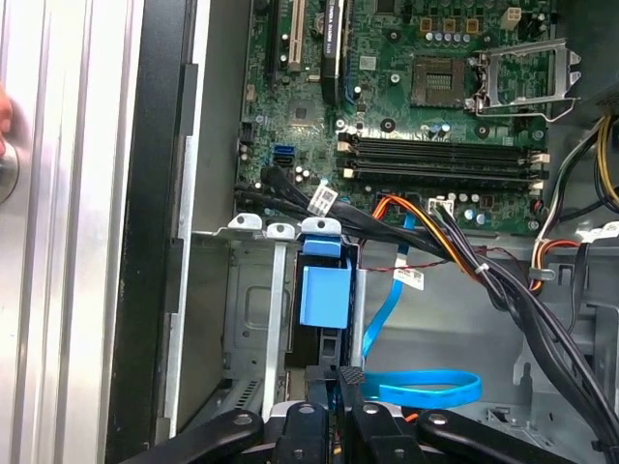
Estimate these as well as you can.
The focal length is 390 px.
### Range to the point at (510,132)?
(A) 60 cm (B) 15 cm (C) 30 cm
(C) 30 cm

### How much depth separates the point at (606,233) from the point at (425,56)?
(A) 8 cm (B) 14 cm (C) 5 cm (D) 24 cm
(A) 8 cm

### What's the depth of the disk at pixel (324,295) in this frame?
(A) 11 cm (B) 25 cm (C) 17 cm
(C) 17 cm

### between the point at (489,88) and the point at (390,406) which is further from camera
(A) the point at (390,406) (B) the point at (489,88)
(B) the point at (489,88)

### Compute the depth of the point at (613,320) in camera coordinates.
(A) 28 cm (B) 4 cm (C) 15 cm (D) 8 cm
(A) 28 cm

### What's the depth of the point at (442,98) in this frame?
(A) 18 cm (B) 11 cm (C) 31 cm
(C) 31 cm

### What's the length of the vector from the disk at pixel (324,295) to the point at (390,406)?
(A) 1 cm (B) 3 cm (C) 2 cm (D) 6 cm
(D) 6 cm

